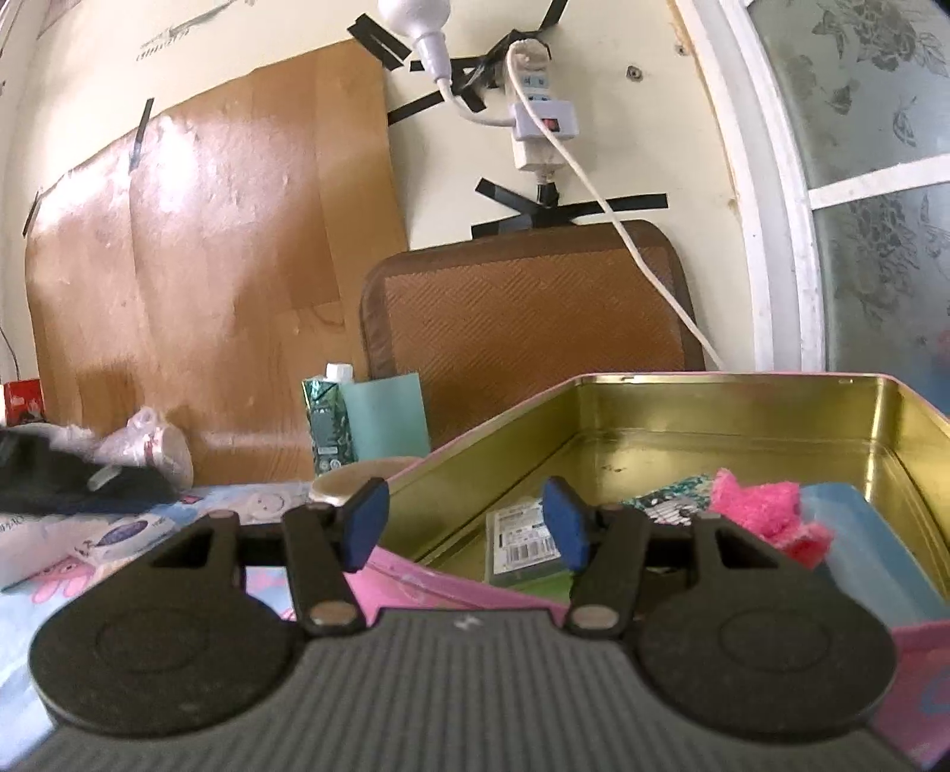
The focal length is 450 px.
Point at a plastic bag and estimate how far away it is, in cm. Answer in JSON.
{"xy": [143, 443], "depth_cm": 42.6}
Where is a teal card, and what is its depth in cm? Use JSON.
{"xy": [386, 416], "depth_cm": 41.9}
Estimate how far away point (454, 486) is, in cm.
26.3
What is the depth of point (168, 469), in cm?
42.6
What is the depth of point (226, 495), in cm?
43.1
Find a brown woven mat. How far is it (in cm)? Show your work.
Pixel: (523, 309)
Endpoints: (370, 364), (649, 283)
Size in the image = sqrt((649 - 370)**2 + (364 - 283)**2) = 291 px
True size ~ 31.6 cm
Depth = focal length * true size / size in the image = 450 * 31.6 / 291 = 48.9 cm
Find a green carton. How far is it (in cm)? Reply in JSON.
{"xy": [327, 425], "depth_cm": 43.6}
